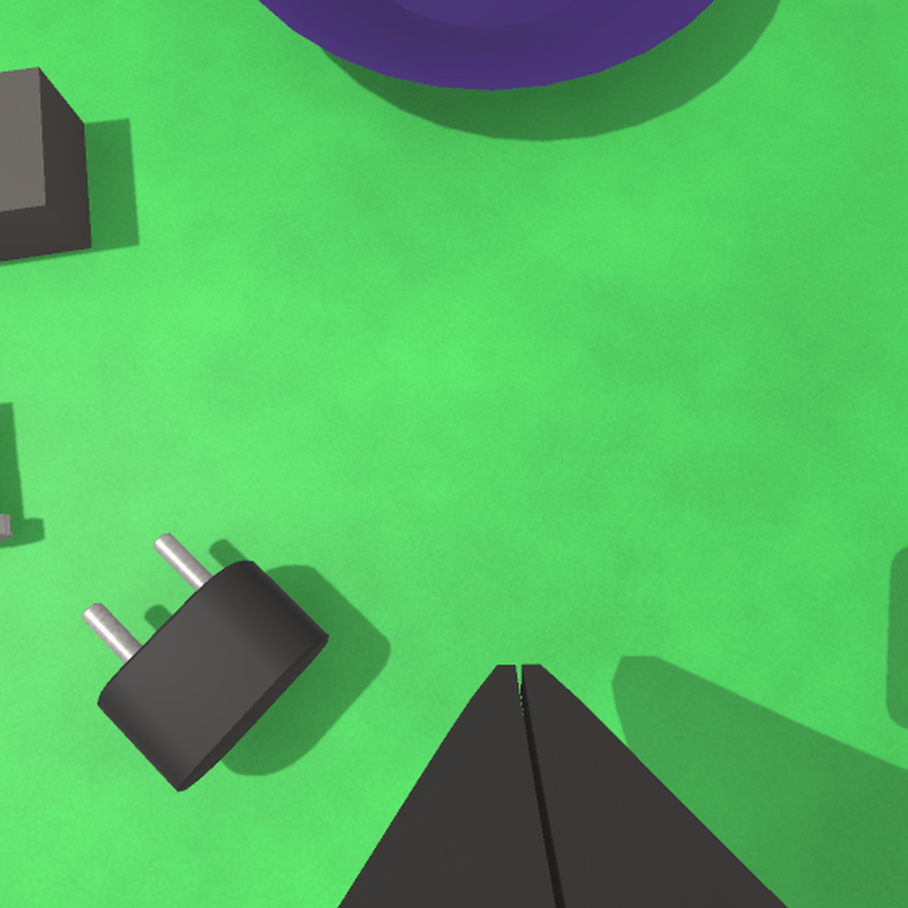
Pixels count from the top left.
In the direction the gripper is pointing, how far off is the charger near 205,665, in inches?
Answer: approx. 0.5 in
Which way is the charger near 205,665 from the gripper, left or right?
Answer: left
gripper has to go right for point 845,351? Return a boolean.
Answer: true
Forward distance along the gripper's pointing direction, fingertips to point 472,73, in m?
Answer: approx. 0.081 m
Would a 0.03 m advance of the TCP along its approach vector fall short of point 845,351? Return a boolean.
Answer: true
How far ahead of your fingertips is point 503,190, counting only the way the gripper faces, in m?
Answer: approx. 0.088 m
